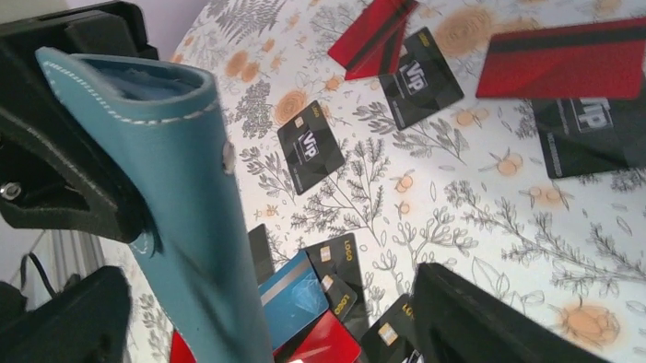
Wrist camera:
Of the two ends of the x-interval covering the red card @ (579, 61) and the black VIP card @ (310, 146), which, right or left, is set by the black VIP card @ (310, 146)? left
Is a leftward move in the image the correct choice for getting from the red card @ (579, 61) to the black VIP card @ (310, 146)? yes
